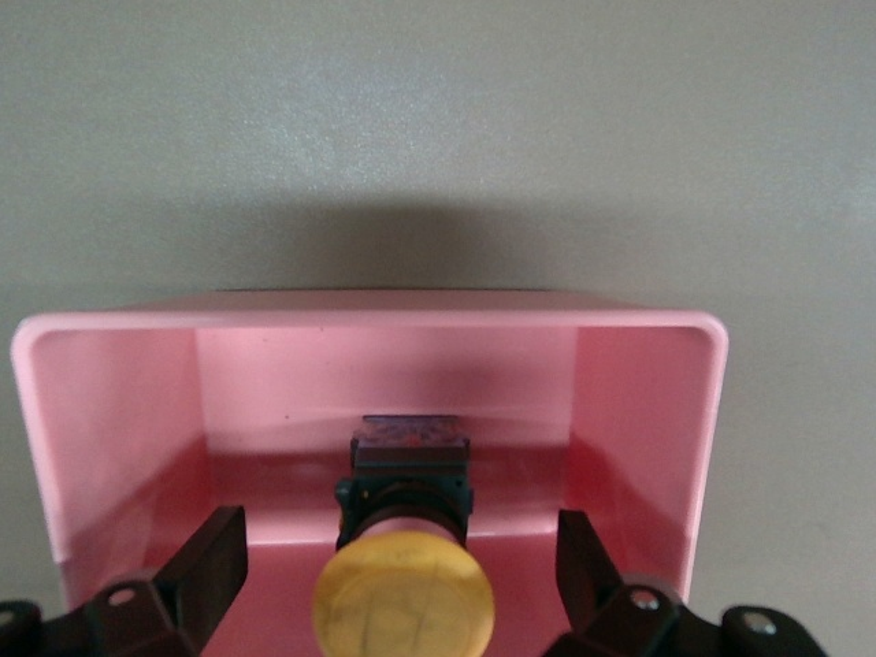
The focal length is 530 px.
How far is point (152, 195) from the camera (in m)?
0.165
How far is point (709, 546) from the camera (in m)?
0.216
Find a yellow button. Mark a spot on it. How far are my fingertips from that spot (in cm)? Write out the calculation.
Where the fingertips would meet: at (406, 523), depth ≈ 16.4 cm
Yellow button: at (400, 594), depth ≈ 10.8 cm
Forward = object depth - fingertip depth = 10.8 - 16.4 = -5.6 cm
Right of the fingertips ≈ 0.2 cm
Down from the fingertips ≈ -0.6 cm
Distance = √(forward² + right² + down²) = √((-5.6)² + 0.2² + (-0.6)²) = 5.6 cm
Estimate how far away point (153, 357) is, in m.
0.144
